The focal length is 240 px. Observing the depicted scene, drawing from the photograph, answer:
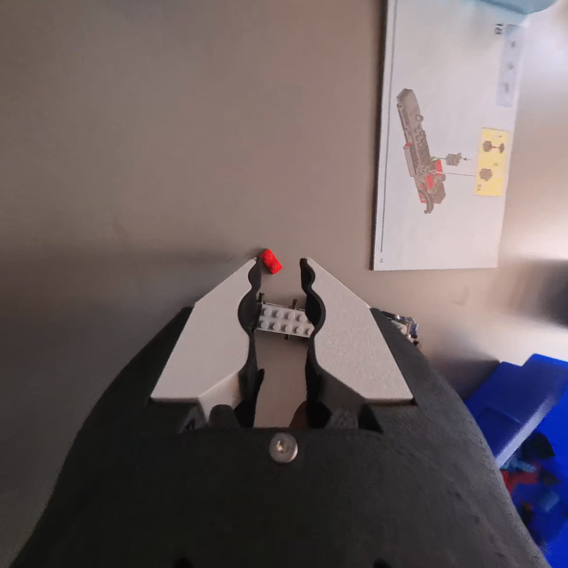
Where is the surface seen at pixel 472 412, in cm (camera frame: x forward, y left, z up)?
(20.1, -15.9, -10.9)

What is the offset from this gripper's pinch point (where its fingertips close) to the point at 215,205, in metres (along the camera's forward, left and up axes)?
(-0.003, 0.041, 0.035)

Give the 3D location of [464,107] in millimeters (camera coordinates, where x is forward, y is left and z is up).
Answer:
(183, -138, 136)

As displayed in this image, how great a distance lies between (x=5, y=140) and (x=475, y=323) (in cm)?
34.8

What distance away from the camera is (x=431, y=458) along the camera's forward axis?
53 mm

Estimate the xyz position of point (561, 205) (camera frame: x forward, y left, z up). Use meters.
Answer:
(0.224, -0.261, 0.074)

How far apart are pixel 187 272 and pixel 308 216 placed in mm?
90

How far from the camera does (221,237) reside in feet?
0.504

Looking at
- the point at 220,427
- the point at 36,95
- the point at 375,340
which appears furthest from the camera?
the point at 36,95

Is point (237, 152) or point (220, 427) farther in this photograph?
point (237, 152)

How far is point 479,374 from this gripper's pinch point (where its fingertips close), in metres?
0.227

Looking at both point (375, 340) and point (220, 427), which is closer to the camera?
point (220, 427)

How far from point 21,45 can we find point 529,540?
0.824 feet

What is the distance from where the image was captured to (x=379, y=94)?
0.167 meters

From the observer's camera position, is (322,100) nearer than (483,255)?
Yes

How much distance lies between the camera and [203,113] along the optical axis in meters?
0.142

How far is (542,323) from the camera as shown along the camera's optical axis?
239 mm

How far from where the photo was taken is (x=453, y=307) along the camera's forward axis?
208 mm

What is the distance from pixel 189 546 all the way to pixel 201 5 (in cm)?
22.3

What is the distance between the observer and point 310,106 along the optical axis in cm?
15.6

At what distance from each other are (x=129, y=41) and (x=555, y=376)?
0.357 meters

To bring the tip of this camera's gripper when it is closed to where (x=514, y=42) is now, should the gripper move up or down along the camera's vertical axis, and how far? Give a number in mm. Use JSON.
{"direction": "up", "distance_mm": 174}

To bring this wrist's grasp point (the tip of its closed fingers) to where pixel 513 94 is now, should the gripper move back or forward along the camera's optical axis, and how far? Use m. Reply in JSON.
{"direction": "forward", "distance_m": 0.040}

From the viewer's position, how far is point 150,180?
0.457ft

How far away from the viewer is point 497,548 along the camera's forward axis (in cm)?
3.9

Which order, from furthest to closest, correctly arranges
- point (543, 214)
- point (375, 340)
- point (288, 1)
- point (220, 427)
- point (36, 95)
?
point (543, 214) > point (288, 1) > point (36, 95) > point (375, 340) > point (220, 427)

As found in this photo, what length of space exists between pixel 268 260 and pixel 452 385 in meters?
0.208
